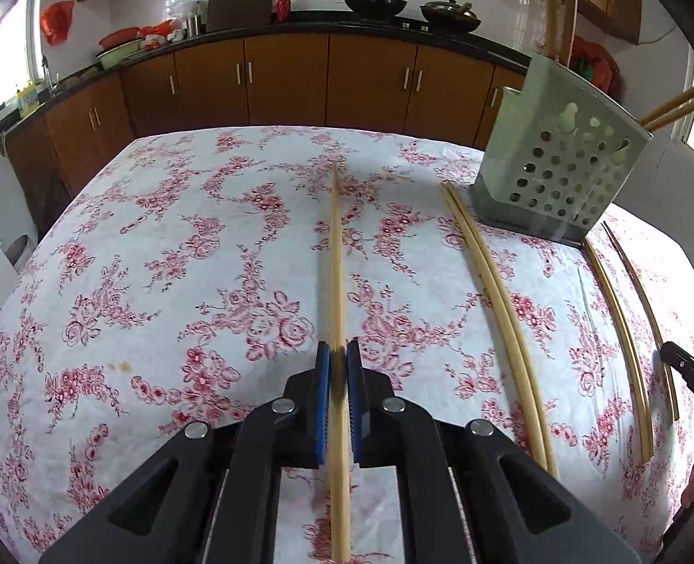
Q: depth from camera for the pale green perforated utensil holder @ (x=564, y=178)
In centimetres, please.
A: approx. 16 centimetres
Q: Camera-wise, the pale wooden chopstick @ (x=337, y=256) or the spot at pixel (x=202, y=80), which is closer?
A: the pale wooden chopstick @ (x=337, y=256)
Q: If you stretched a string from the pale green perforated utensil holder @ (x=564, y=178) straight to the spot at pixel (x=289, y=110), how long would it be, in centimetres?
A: approx. 129 centimetres
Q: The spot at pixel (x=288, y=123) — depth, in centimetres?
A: approx. 119 centimetres
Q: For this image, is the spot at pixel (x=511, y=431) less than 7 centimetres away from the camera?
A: no
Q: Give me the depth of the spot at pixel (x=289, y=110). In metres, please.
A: approx. 1.13 metres
